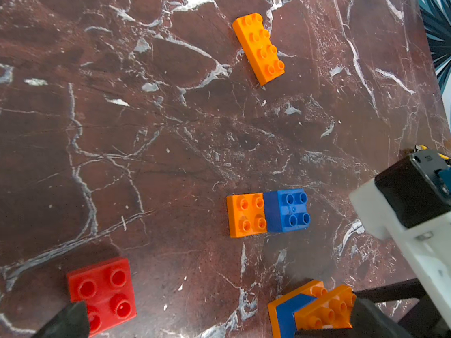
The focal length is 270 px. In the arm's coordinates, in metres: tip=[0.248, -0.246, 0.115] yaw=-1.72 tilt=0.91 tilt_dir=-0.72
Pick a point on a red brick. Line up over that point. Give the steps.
Red brick: pixel (104, 294)
Going straight down, the gripper lands at: (128, 277)
Gap right in the image ≈ -0.019 m
Gap up in the image ≈ -0.005 m
Image right, in the arm's axes = (cos(yaw), sin(yaw)) = (cos(-1.72), sin(-1.72)) = (-0.149, -0.989)
Image up, in the arm's axes = (-sin(yaw), cos(yaw)) = (0.989, -0.149)
Move = gap right × image right + gap up × image up = -0.019 × (-0.149, -0.989) + (-0.005) × (0.989, -0.149) = (-0.002, 0.020) m
Target = tip + move = (0.248, -0.246) + (-0.002, 0.020) = (0.246, -0.226) m
Distance to move = √((-0.002)² + 0.020²) = 0.02010 m
Lined up already (within 0.02 m)? 0.02010 ≥ 0.02, so no
